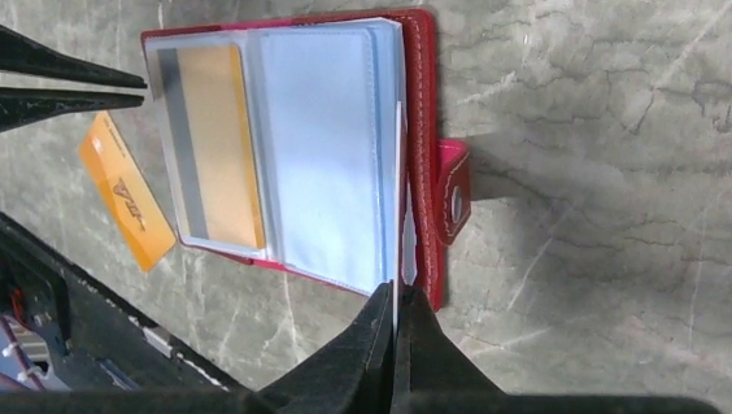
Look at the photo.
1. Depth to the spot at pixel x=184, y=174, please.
0.271 m
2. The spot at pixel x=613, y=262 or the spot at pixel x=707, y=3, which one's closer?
the spot at pixel x=707, y=3
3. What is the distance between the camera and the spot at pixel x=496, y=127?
0.170 m
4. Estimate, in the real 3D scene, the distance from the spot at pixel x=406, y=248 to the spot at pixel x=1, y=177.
0.400 m
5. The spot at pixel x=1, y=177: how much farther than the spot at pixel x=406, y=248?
0.269 m
